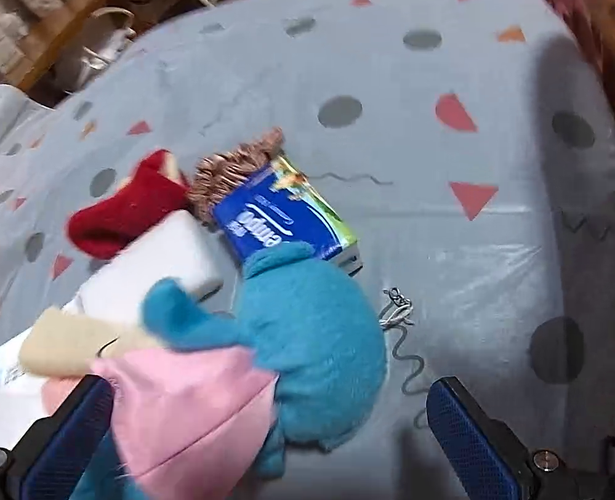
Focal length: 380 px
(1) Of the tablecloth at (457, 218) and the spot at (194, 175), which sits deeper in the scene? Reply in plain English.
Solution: Farther: the spot at (194, 175)
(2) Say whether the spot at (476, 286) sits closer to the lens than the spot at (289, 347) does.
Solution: Nope.
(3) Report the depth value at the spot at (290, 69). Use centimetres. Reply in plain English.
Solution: It's about 29.3 centimetres away.
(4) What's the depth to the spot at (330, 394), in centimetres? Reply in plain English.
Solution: It's roughly 13.0 centimetres from the lens.
